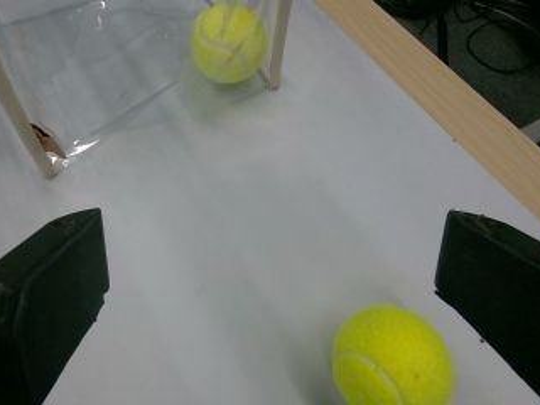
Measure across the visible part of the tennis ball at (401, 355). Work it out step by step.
Physical size ≈ 6.1 cm
Endpoints: (333, 355), (449, 355)
Apparent size = 449 - 333 = 116 px
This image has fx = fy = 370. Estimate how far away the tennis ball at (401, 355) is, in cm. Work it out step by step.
Distance from the camera = focal length * physical size / apparent size = 370 * 6.1 / 116 = 19.5 cm
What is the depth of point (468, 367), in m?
0.251
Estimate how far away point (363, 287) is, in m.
0.273
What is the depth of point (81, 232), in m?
0.077
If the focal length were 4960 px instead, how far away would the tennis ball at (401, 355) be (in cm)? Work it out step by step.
Distance from the camera = focal length * physical size / apparent size = 4960 * 6.1 / 116 = 260.8 cm
